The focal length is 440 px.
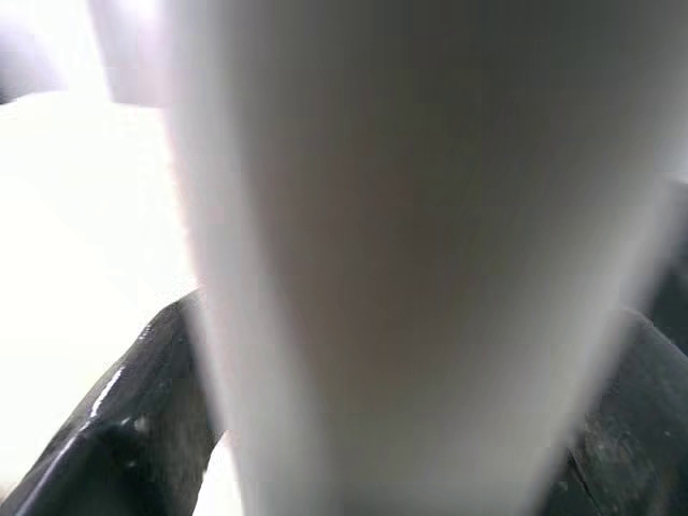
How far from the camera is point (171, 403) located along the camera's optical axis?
6.1cm

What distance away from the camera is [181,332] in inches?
2.66

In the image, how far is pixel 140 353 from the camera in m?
0.064

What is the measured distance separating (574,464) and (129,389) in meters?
0.067

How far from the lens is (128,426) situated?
0.056m

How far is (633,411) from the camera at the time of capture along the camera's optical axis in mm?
60

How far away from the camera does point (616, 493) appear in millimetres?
66

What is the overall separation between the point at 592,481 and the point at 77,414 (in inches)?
2.93

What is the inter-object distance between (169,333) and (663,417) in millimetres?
70

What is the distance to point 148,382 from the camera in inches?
2.36

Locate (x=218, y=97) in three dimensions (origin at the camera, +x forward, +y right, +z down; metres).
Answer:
(0.091, -0.026, -0.032)

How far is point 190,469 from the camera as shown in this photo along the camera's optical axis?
6.6cm

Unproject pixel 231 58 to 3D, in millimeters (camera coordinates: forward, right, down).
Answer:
(81, -21, -36)
